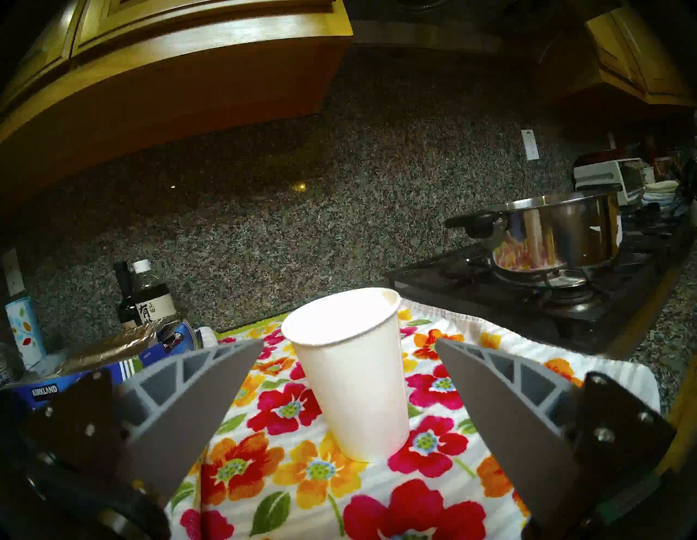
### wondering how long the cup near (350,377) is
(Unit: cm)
12.5

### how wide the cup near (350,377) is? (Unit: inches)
2.5

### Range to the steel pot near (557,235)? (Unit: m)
0.276

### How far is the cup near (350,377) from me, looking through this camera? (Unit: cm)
15.1

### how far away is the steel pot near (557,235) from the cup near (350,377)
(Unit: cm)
28.9

